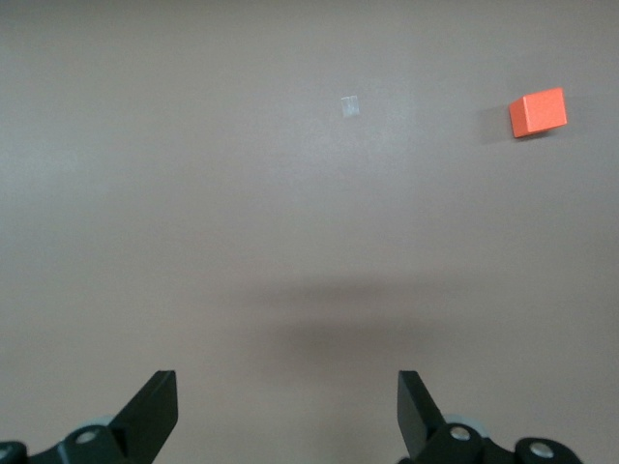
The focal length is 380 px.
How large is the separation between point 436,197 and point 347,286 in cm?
19.2

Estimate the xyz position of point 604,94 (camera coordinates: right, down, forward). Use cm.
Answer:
(40.5, -19.7, 51.6)

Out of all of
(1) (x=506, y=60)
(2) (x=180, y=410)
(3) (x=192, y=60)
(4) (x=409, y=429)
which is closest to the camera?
(4) (x=409, y=429)

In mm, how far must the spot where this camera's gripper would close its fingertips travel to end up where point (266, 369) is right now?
490

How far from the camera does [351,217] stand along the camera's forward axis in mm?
577

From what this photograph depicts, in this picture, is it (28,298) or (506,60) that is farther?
(28,298)

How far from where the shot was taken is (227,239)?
0.605m

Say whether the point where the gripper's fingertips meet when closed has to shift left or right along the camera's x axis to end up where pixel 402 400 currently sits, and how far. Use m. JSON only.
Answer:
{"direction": "right", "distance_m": 0.044}

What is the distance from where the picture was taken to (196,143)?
591mm

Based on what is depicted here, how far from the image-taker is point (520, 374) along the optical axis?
0.575 meters

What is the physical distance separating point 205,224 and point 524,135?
494mm

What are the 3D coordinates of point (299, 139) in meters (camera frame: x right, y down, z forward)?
(-0.020, -0.148, 0.573)

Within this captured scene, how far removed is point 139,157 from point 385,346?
0.499 m

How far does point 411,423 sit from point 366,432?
0.550 meters

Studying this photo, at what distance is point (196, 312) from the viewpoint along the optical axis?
24.62 inches

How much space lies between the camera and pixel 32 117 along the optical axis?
617mm

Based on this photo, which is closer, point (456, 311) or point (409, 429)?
point (409, 429)

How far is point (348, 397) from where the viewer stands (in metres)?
0.610

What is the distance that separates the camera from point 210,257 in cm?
61.2

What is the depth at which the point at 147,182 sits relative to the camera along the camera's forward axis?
0.608 metres

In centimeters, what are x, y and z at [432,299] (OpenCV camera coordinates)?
(18.6, 9.7, 57.8)

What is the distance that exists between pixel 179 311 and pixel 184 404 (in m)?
0.165

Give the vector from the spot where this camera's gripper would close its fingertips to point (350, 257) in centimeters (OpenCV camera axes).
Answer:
(7.0, -2.9, 42.1)

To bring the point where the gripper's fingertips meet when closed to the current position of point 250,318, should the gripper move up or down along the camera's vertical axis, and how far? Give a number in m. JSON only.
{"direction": "down", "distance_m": 0.073}

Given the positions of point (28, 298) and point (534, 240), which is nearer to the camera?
point (534, 240)

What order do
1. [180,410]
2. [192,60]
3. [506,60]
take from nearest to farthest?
[506,60]
[192,60]
[180,410]

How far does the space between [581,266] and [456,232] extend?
0.187 meters
